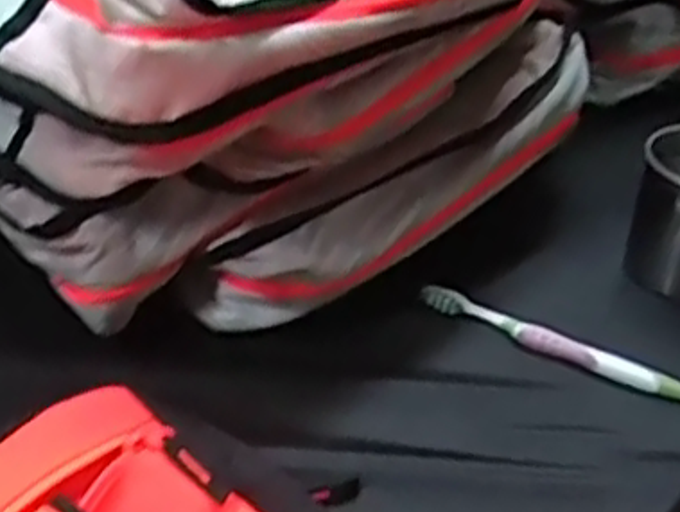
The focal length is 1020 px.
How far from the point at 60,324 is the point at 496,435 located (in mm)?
280

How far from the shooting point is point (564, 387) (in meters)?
0.635

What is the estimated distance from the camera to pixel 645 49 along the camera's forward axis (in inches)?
37.57

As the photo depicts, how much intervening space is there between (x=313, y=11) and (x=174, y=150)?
10.5 centimetres

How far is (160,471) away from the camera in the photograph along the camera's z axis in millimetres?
496

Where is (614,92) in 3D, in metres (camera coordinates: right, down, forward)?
(0.265, -0.158, 0.994)

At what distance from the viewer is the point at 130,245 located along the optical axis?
22.66 inches

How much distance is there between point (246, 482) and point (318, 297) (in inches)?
6.23

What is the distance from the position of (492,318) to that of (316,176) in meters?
0.150

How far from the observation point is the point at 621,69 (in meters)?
0.972

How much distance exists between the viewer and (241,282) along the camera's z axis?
61.9 centimetres

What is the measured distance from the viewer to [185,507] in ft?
1.607

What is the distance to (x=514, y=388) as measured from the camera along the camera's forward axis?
628 millimetres

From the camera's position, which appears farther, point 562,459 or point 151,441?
point 562,459

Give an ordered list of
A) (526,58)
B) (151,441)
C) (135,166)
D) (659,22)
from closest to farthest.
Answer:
(151,441), (135,166), (526,58), (659,22)

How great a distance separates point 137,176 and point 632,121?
60.6cm

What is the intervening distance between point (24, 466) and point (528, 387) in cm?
30.6

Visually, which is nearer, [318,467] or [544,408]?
[318,467]

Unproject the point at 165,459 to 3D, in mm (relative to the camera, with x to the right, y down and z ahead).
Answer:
(-87, 101, 500)

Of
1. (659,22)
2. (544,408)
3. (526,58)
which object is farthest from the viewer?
(659,22)

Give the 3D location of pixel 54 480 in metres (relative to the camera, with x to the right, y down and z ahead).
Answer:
(-0.135, 0.106, 0.475)

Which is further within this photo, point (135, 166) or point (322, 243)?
point (322, 243)

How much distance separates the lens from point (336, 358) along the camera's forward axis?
65.8cm
